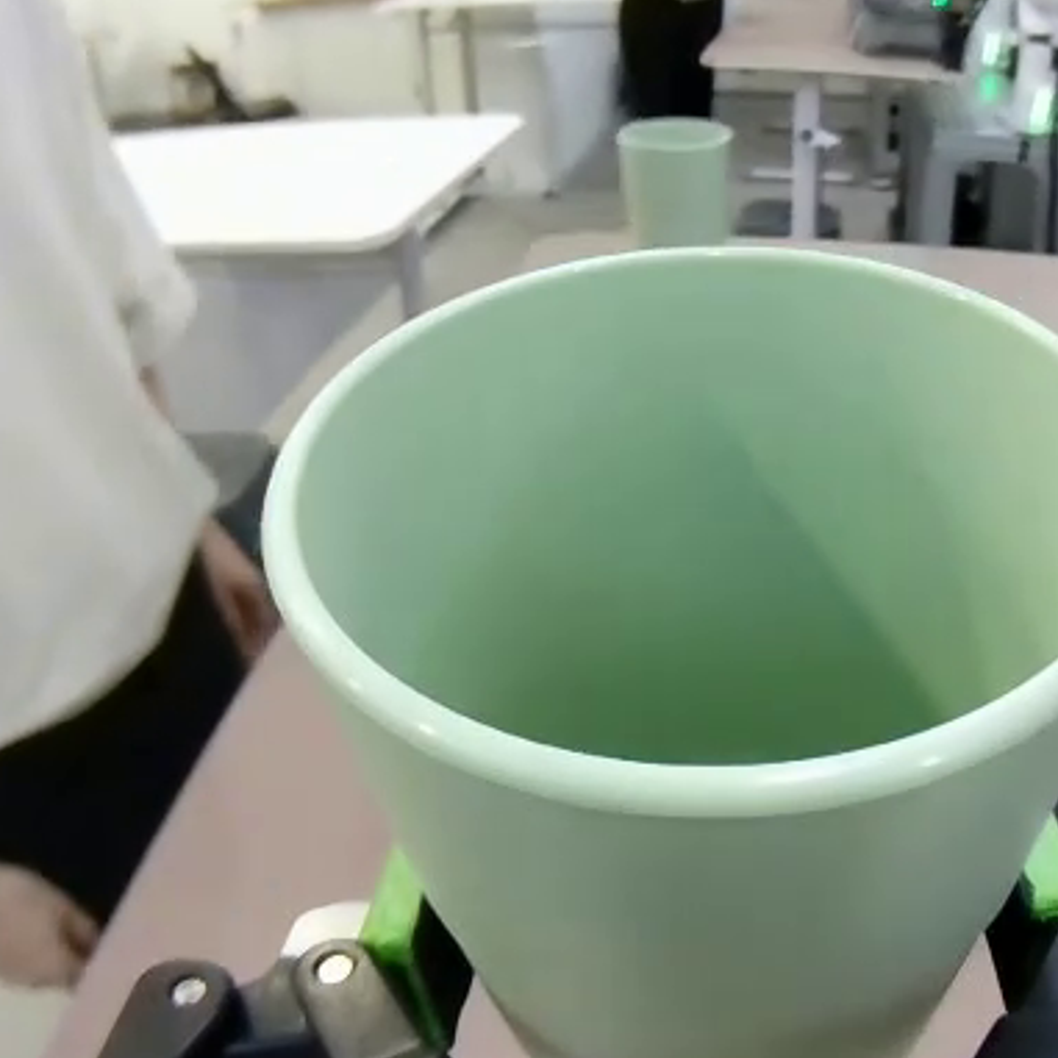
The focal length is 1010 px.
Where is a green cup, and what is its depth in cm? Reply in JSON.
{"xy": [673, 156], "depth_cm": 73.6}
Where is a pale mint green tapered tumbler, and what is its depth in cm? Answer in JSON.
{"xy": [715, 578], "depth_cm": 13.7}
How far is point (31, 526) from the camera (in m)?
0.51
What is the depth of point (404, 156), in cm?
133.8
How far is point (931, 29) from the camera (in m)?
2.06
